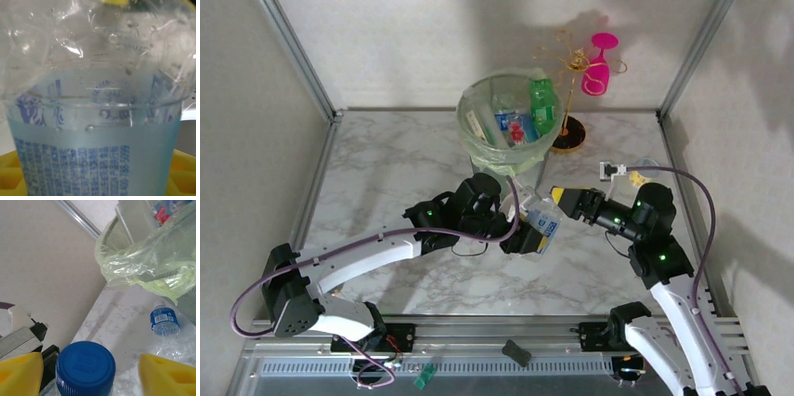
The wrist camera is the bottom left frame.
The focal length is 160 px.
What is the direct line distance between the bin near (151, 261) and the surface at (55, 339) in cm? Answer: 74.3 cm.
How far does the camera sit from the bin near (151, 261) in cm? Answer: 18.9 cm.
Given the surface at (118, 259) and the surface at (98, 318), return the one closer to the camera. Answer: The surface at (118, 259).
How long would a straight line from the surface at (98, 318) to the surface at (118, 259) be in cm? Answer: 53.4 cm.
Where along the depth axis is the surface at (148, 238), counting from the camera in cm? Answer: 18.0 cm.
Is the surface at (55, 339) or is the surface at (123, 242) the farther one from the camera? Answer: The surface at (55, 339).
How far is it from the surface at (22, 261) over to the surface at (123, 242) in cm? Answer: 57.1 cm.
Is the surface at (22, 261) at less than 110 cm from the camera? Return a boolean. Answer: True
